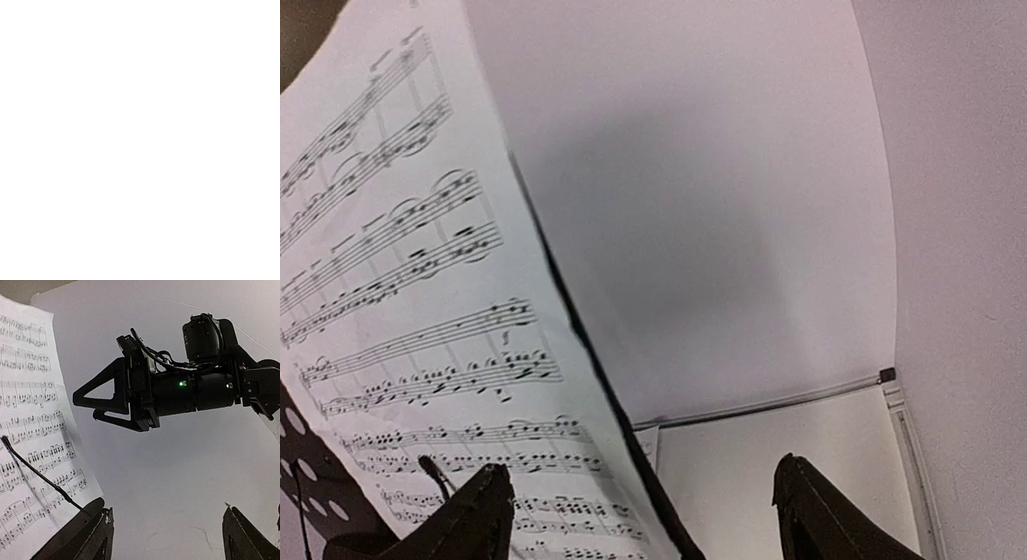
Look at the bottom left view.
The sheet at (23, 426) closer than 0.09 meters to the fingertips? no
